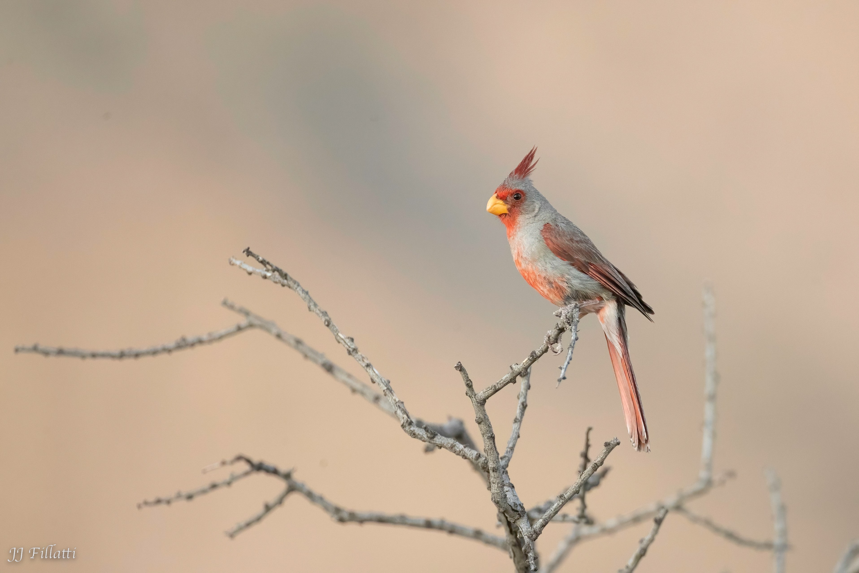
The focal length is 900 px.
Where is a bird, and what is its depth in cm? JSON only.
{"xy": [571, 276], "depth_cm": 57.6}
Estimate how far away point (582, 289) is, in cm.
57.7
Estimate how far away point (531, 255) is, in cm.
59.0
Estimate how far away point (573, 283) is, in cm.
57.6
